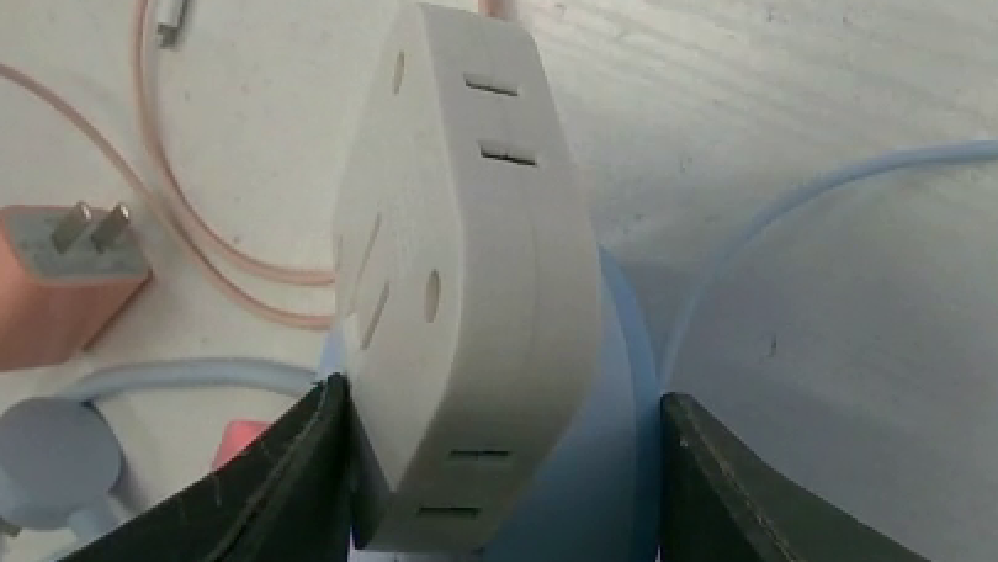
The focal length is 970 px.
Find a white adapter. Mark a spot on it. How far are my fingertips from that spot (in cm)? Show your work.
Where the fingertips would meet: at (508, 415), depth: about 14.9 cm
White adapter: at (466, 331), depth: about 9.7 cm
Forward = object depth - fingertip depth = 9.7 - 14.9 = -5.2 cm
Right of the fingertips: about -0.4 cm
Down from the fingertips: about -1.5 cm
Distance = sqrt(forward^2 + right^2 + down^2) = sqrt((-5.2)^2 + (-0.4)^2 + (-1.5)^2) = 5.4 cm
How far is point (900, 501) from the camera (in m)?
0.187
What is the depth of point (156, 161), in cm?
27.5
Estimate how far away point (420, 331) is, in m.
0.107
